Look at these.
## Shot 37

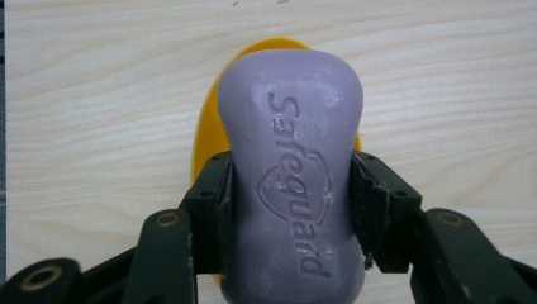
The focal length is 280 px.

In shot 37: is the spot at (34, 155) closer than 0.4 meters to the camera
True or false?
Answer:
True.
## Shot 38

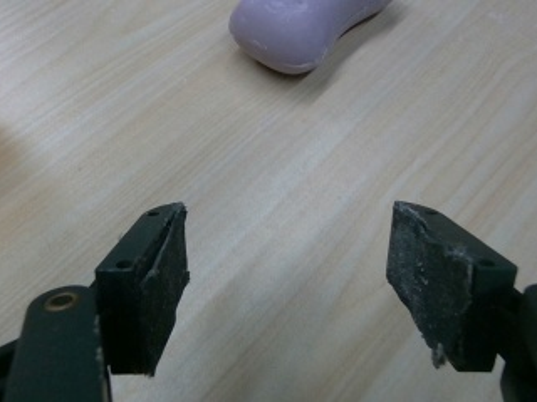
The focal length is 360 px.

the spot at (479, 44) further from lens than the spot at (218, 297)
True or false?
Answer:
True.
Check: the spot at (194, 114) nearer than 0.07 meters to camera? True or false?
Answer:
False.
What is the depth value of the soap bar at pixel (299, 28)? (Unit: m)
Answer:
Approx. 0.150 meters.
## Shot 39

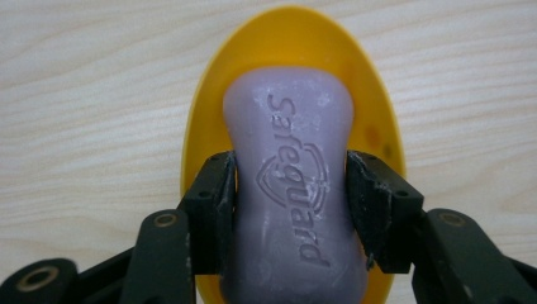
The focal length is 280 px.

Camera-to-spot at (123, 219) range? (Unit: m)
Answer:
Approx. 0.148 meters.
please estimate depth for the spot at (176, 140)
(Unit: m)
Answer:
Approx. 0.151 meters.
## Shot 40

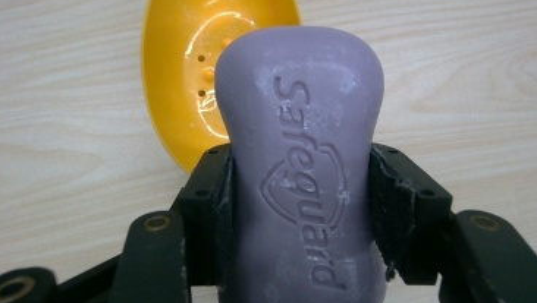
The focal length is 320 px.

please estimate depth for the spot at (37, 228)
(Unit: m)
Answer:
Approx. 0.187 meters.
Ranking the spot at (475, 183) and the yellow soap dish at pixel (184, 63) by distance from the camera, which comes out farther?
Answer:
The spot at (475, 183).
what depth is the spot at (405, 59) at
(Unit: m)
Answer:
Approx. 0.212 meters.
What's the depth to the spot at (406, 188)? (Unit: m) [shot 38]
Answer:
Approx. 0.144 meters.
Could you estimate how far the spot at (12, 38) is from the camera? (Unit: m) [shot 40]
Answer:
Approx. 0.199 meters.
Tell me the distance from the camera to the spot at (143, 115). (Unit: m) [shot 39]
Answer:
Approx. 0.153 meters.
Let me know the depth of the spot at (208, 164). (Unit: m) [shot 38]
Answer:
Approx. 0.151 meters.
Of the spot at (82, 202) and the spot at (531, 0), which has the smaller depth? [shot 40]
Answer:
The spot at (82, 202).
